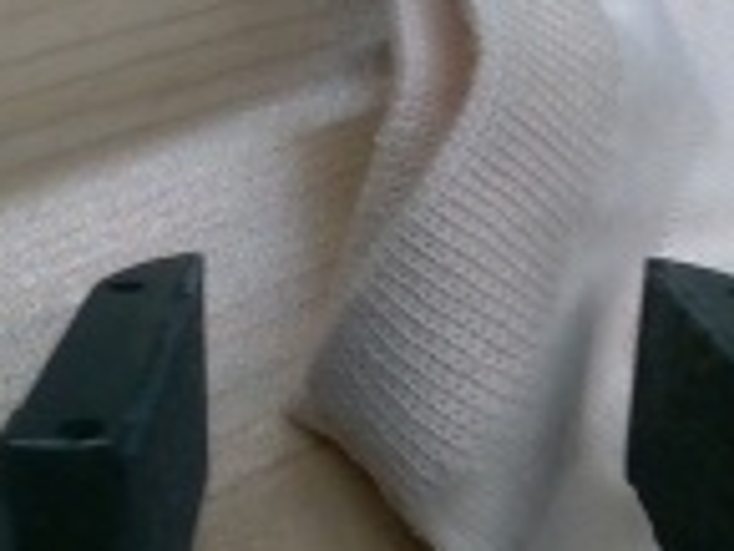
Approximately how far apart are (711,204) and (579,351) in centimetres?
3.0

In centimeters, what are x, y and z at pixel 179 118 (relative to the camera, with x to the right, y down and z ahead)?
(-2.2, -1.8, 12.5)

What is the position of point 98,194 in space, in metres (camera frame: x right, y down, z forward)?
(-0.029, -0.009, 0.119)

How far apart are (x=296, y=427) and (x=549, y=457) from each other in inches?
1.06

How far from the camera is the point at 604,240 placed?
0.330ft

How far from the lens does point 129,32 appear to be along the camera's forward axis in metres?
0.128

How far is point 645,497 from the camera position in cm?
9.5

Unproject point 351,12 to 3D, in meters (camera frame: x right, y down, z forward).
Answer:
(-0.002, -0.033, 0.138)

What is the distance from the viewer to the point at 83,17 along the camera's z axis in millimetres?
128

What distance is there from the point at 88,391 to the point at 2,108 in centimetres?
5.8

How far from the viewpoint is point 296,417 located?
0.113 m

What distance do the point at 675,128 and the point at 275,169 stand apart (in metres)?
0.044

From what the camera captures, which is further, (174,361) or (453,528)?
(453,528)

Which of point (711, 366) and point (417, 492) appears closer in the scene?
point (711, 366)

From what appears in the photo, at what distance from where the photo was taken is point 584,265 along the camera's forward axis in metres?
0.098

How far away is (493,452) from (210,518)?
2.8 cm

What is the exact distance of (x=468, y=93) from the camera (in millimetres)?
93

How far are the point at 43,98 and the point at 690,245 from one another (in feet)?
0.238

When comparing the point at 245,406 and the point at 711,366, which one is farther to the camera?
the point at 245,406

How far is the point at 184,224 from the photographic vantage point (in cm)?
12.0

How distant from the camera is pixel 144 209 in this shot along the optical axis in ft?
0.391
